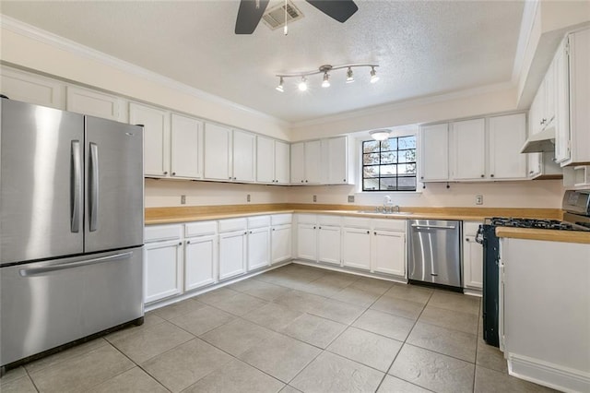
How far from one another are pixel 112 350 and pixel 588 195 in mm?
4206

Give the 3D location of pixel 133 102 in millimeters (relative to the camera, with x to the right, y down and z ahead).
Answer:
(-1797, -1039, 2973)

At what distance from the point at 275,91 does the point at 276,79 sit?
385 millimetres

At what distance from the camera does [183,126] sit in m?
3.46

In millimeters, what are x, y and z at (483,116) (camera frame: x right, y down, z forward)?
(2465, -1043, 3500)

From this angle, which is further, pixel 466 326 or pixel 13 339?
pixel 466 326

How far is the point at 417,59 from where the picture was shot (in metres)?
2.74

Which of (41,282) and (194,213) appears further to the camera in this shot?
(194,213)

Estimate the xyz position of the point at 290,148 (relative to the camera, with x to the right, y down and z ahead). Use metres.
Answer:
(-0.08, -0.96, 5.31)

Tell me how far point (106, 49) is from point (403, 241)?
407 centimetres

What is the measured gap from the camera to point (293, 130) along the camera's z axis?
17.3ft

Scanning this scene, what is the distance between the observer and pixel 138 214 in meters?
2.55

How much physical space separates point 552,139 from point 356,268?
2.75 m

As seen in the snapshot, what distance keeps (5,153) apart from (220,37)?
1.83 m

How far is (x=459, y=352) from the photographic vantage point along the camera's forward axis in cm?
207

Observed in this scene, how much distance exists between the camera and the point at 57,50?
2439 mm

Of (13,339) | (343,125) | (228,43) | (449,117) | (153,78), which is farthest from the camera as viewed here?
(343,125)

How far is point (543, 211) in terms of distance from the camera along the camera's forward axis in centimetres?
335

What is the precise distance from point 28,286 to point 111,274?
0.52 metres

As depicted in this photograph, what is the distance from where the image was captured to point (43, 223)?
2.00 m

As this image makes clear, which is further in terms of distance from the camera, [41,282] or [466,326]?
[466,326]

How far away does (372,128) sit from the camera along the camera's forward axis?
14.1 ft

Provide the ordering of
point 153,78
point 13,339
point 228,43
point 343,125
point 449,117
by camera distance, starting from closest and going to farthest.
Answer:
point 13,339 < point 228,43 < point 153,78 < point 449,117 < point 343,125
